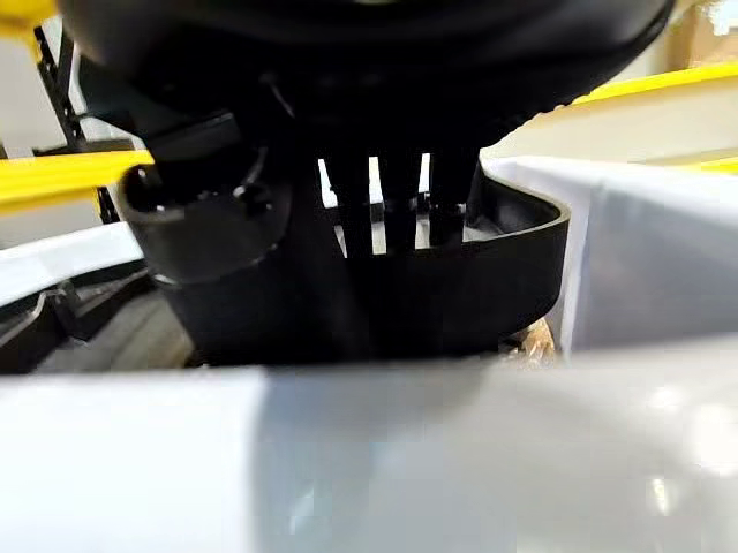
1. Which is farther from the spot the photo was taken from, pixel 657,339 or pixel 494,141? Tell me briefly.
Pixel 657,339, I'd say.
2. What's the camera depth reading for pixel 119,183 (millimetres)? Answer in a sentence.
It's 55 mm away.
3. Looking at this photo, what's the depth of pixel 537,373 (millimetres)? Answer in a sentence.
That's 68 mm.
4. How far away does pixel 629,417 sit from the point where this was shot (millimetres)? Tell me briefly.
Roughly 65 mm from the viewpoint.
5. Quick one: depth of pixel 472,281 (millimetres)? Tell me briefly.
Somewhere near 86 mm.
6. How far away from the viewer does pixel 261,16 sit (millimetres)? Tell me briefly.
Depth: 42 mm.
7. Pixel 119,183 to pixel 629,417, how far (millimetres)? Tell me briefly.
~98 mm
